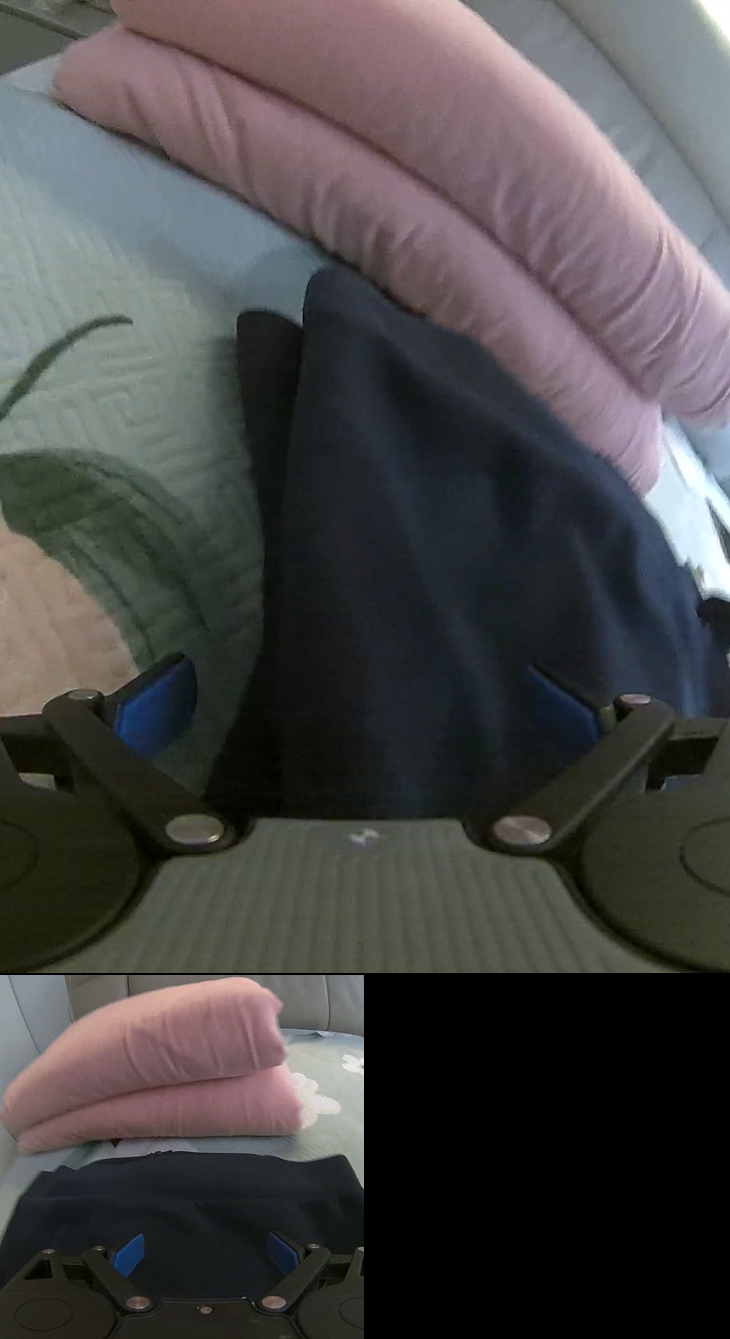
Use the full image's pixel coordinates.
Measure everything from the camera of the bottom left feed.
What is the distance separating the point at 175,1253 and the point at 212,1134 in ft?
0.55

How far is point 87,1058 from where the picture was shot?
276 millimetres

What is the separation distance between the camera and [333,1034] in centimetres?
53.3

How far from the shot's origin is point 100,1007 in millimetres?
693

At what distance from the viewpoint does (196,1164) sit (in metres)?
0.25

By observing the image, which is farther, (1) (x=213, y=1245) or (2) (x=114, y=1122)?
(2) (x=114, y=1122)

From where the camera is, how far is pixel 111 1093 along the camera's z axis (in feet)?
1.00

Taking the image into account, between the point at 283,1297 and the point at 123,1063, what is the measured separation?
0.928 feet

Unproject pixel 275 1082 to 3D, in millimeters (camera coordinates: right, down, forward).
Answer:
(111, -93, 256)

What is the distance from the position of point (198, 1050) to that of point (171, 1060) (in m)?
0.03

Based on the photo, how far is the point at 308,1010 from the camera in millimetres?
534

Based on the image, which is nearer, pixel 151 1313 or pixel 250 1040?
pixel 151 1313

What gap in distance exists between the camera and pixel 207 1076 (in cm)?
25.9

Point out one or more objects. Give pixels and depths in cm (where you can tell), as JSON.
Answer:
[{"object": "dark navy garment", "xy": [198, 1210]}, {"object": "grey padded headboard", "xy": [268, 983], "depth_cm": 52.3}]

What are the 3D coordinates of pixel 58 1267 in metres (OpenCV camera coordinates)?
(-0.046, 0.039, 0.069)

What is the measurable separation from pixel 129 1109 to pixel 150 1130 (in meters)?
0.04

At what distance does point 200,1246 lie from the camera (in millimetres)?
188

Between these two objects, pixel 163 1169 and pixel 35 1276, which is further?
pixel 163 1169
